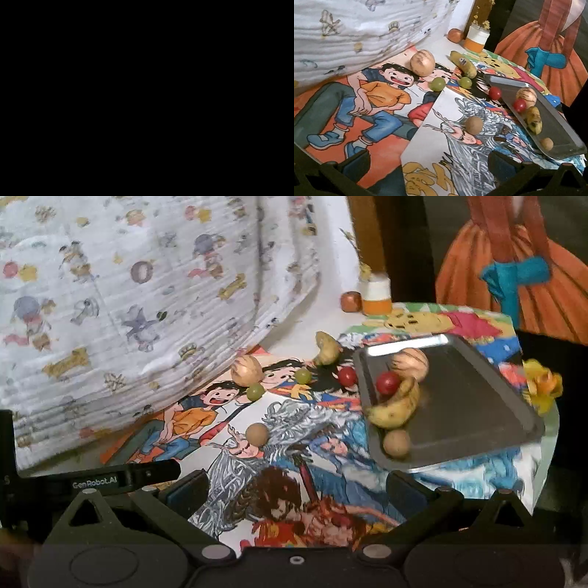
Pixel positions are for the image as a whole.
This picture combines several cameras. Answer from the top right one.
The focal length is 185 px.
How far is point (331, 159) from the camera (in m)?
0.152
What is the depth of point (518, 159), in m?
0.229
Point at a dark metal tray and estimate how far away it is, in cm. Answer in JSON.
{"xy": [556, 131], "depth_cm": 35.9}
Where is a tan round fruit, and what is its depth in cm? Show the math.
Position in the image: (422, 62)
Edge pixels: (414, 73), (431, 53)
Apparent size = sqrt((431 - 414)**2 + (73 - 53)**2) = 26 px
Physical size ~ 5.1 cm
Distance = focal length * physical size / apparent size = 185 * 5.1 / 26 = 36.3 cm
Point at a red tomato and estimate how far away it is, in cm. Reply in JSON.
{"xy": [494, 93], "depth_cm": 37.5}
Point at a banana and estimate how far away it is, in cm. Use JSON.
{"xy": [463, 64], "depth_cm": 45.1}
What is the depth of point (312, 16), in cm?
13.8
